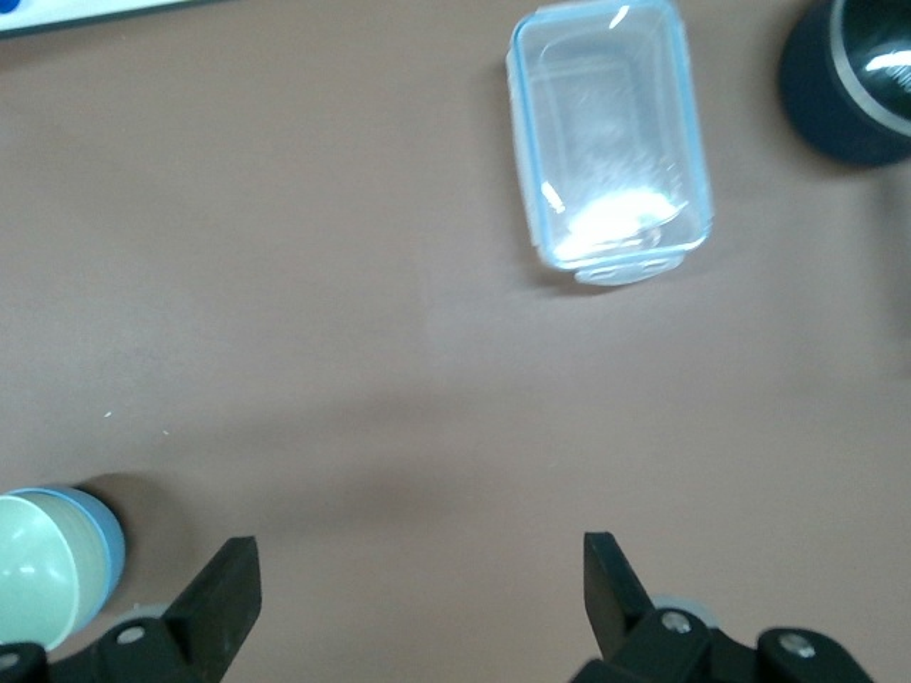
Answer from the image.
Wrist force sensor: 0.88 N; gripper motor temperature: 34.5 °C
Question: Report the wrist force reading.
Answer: The wrist force reading is 0.88 N.

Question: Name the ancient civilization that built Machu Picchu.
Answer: the Inca

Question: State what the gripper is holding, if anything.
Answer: nothing

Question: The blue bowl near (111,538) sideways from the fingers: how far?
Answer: From here, 0.288 metres left.

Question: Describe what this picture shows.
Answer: A black two-fingered gripper is over a brownish-grey surface with a clear, blue-rimmed container, a dark round vessel, and nested green and blue cups or bowls around it.

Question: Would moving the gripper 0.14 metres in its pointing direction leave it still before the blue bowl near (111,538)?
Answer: Yes

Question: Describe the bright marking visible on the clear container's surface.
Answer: a white glare of reflected light

